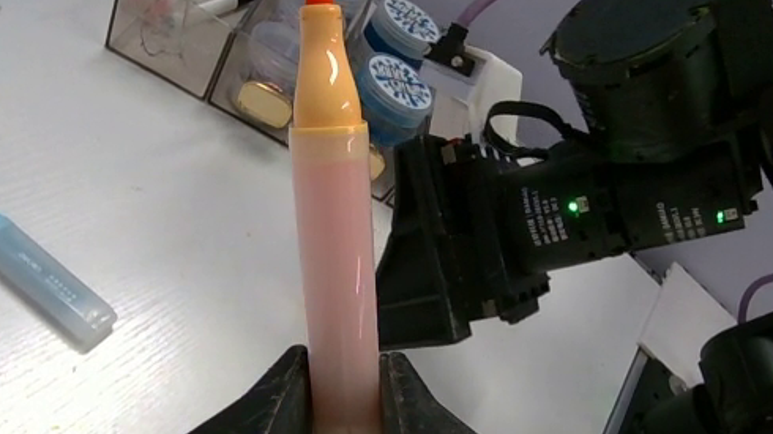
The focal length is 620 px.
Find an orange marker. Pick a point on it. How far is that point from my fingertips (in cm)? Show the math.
Where the fingertips would meet: at (347, 362), depth ≈ 14.9 cm
Orange marker: at (338, 256), depth ≈ 11.9 cm
Ahead = object depth - fingertip depth = 11.9 - 14.9 = -3.0 cm
Right of the fingertips ≈ -0.1 cm
Down from the fingertips ≈ -2.4 cm
Straight-line distance = sqrt(ahead^2 + right^2 + down^2) = sqrt((-3.0)^2 + (-0.1)^2 + (-2.4)^2) = 3.8 cm
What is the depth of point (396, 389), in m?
0.113
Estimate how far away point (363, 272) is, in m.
0.122
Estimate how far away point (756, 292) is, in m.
0.690
